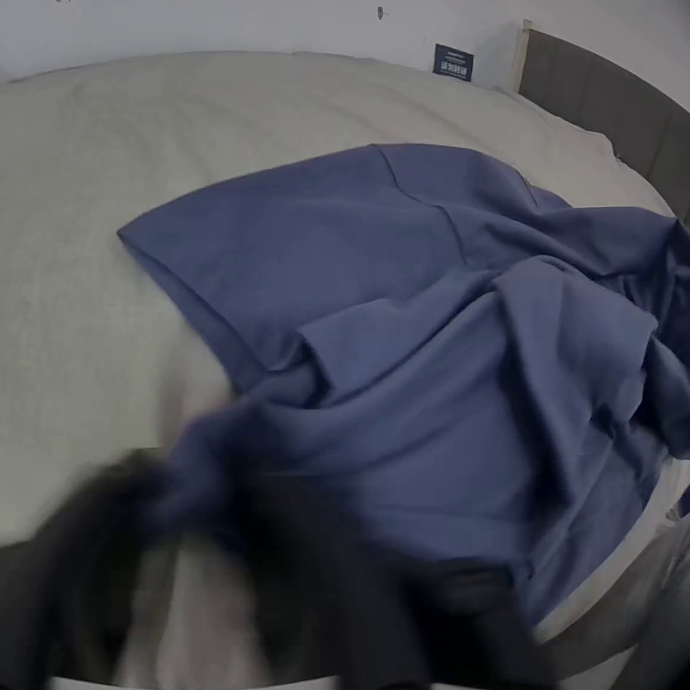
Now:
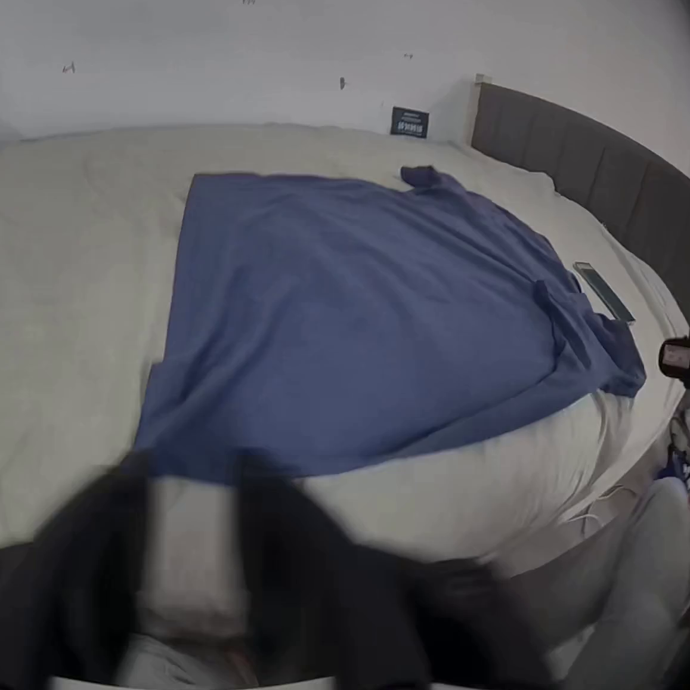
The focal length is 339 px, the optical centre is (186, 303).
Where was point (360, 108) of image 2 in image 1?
[399, 42]
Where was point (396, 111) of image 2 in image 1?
[439, 49]
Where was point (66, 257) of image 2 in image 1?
[32, 204]
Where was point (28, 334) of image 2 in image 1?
out of view
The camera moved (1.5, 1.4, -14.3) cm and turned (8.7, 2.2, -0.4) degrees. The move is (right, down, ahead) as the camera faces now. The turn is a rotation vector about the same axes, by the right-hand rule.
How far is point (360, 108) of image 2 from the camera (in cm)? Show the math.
Match in image 1: (399, 42)
Lens distortion: too large to triangulate
Depth by eye ≈ 102.4 cm
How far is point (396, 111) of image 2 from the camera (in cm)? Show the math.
Match in image 1: (439, 49)
Lens distortion: too large to triangulate
Depth by eye ≈ 100.8 cm
